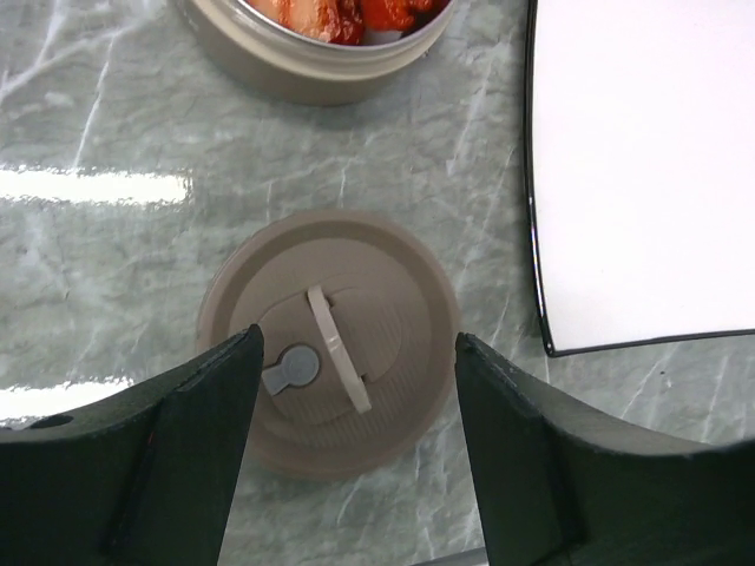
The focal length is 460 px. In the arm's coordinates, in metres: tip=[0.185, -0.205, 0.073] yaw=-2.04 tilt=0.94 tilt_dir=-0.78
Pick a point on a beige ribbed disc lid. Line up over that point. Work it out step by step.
Beige ribbed disc lid: at (349, 300)
Where the gripper would land: (341, 335)
Gap right in the image ≈ 0.014 m
Gap up in the image ≈ 0.012 m
Image right, in the arm's axes = (cos(yaw), sin(yaw)) = (cos(-2.04), sin(-2.04)) = (-0.452, -0.892)
Image up, in the arm's axes = (-sin(yaw), cos(yaw)) = (0.892, -0.452)
Move = gap right · image right + gap up · image up = 0.014 · (-0.452, -0.892) + 0.012 · (0.892, -0.452) = (0.004, -0.018) m
New position = tip + move = (0.185, -0.205) + (0.004, -0.018) = (0.189, -0.223) m
Distance to move = √(0.004² + (-0.018)²) = 0.018 m
Lined up already (within 0.02 m)? 0.018 < 0.02, so yes
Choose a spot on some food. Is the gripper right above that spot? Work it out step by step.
Food: at (326, 20)
Where the gripper would land: (341, 335)
Gap right in the image ≈ -0.005 m
Gap up in the image ≈ 0.115 m
Image right, in the arm's axes = (cos(yaw), sin(yaw)) = (cos(-2.04), sin(-2.04)) = (-0.452, -0.892)
Image up, in the arm's axes = (-sin(yaw), cos(yaw)) = (0.892, -0.452)
Move = gap right · image right + gap up · image up = -0.005 · (-0.452, -0.892) + 0.115 · (0.892, -0.452) = (0.105, -0.048) m
New position = tip + move = (0.185, -0.205) + (0.105, -0.048) = (0.290, -0.253) m
Distance to move = √(0.105² + (-0.048)²) = 0.115 m
Lined up (within 0.02 m)? 0.115 ≥ 0.02, so no
